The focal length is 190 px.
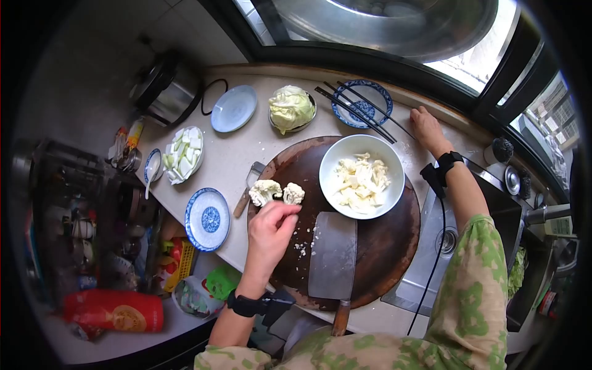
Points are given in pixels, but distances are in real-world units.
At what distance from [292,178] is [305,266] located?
192 mm

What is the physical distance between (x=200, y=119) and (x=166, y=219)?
78.6 centimetres

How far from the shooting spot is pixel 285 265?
39.3cm

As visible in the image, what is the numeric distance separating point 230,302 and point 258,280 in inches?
2.55

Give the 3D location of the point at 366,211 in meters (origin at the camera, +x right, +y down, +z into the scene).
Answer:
(0.132, 0.037, 0.333)

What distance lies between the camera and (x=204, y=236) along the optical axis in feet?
1.683

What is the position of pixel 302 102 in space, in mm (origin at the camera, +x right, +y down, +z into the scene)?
(15, -203, 401)

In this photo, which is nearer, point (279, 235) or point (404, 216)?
point (279, 235)

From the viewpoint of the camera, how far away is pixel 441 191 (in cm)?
30.1

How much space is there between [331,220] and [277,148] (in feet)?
0.802

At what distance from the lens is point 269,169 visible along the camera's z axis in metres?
0.438

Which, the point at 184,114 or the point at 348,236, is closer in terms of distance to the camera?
the point at 348,236

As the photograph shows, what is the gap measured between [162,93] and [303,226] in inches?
28.80

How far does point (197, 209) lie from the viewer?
535 millimetres

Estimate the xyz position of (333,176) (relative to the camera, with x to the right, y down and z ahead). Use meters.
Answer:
(0.075, -0.029, 0.373)

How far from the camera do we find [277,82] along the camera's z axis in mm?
545

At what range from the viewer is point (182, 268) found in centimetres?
129.9

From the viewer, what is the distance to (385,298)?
354 mm

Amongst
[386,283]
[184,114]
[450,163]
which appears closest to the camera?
[450,163]

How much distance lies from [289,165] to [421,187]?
31.7 cm

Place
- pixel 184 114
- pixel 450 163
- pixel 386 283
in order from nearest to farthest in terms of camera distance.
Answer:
pixel 450 163 < pixel 386 283 < pixel 184 114

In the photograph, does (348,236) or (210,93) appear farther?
(210,93)

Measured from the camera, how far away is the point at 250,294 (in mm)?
246
